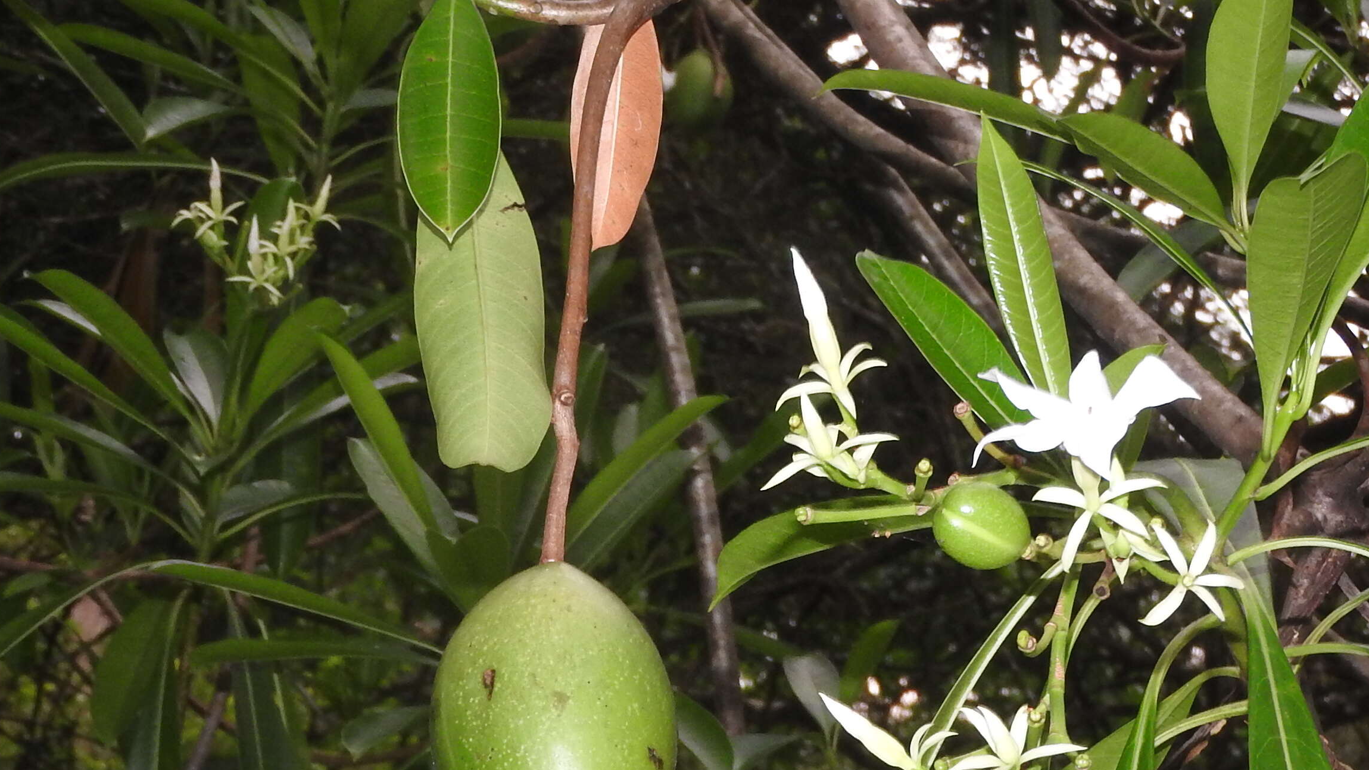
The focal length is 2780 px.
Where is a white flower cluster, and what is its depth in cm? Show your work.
Position in the image: (830, 386)
Endpoints: (798, 252), (839, 485)
Apparent span = sqrt((839 - 798)**2 + (485 - 252)**2) = 237 px
Physical span ~ 5.9 cm
Depth = focal length * physical span / apparent span = 2780 * 5.9 / 237 = 69.2 cm
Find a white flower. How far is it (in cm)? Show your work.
Position in the image: (1086, 411)
Endpoints: (984, 435), (1190, 389)
Apparent span = sqrt((1190 - 984)**2 + (435 - 389)**2) = 211 px
Physical span ~ 5.0 cm
Depth = focal length * physical span / apparent span = 2780 * 5.0 / 211 = 65.9 cm
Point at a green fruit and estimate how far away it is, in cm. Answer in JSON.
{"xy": [554, 726], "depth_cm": 76.7}
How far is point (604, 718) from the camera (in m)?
0.769
